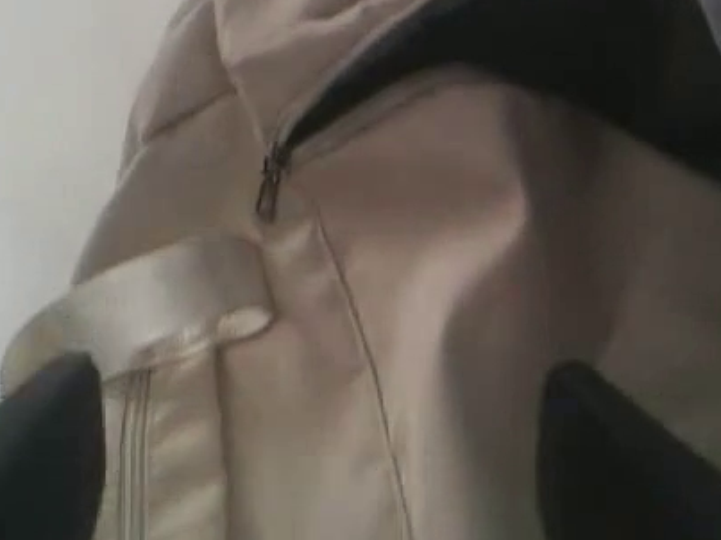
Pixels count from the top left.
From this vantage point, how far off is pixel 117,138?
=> 64.3 centimetres
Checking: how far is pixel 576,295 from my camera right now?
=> 32.1 centimetres
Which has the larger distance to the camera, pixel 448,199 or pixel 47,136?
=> pixel 47,136
